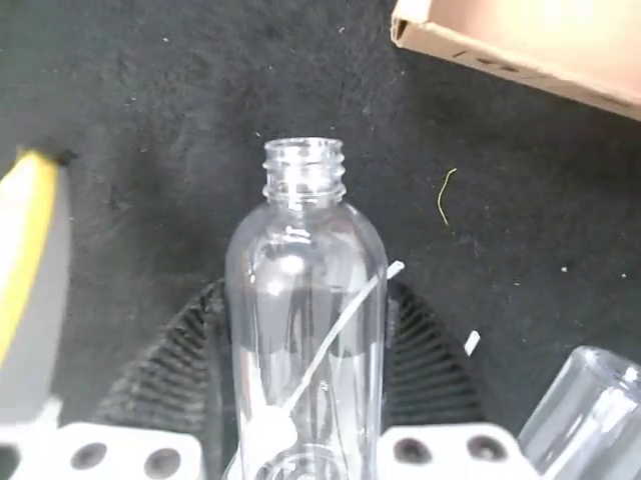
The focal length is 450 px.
how far away is the spot at column 559, row 183 from the camera in this shot
A: 0.170 metres
B: 0.078 metres

A: 0.170 metres

how far away is the spot at column 477, row 122 from the camera in this shot
A: 0.091 metres
B: 0.166 metres

B: 0.166 metres

how far away is the spot at column 514, row 271 from the camera in this shot
A: 0.182 metres
B: 0.279 metres

A: 0.182 metres

